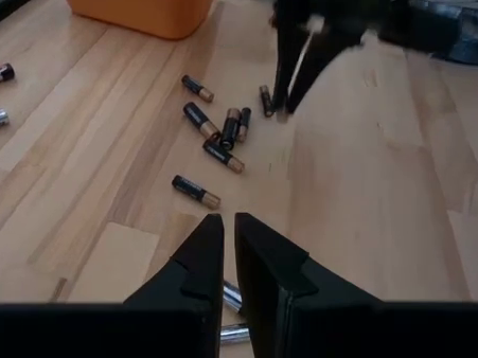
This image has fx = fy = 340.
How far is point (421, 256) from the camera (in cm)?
26.9
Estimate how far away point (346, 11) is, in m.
0.243
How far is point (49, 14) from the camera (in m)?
0.458
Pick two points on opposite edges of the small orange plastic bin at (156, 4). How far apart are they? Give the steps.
Real size ~ 18.1 cm
Edge pixels: (71, 7), (209, 7)
Size in pixels = 209 - 71 = 138 px
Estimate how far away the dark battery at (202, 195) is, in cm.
28.2
